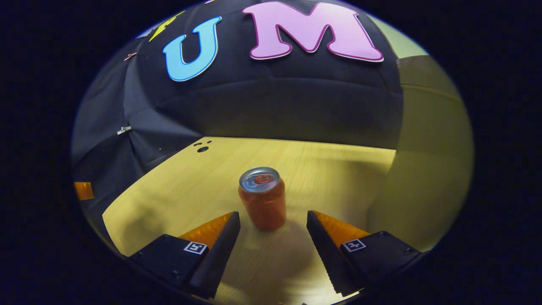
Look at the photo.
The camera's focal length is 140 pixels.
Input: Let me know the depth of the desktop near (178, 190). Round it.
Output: 32 cm
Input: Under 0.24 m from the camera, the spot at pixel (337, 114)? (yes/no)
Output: no
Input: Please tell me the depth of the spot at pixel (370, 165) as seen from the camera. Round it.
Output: 32 cm
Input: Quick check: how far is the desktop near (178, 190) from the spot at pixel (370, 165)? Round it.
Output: 58 cm
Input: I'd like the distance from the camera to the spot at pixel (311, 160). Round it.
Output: 39 cm
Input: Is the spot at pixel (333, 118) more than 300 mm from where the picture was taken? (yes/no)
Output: yes
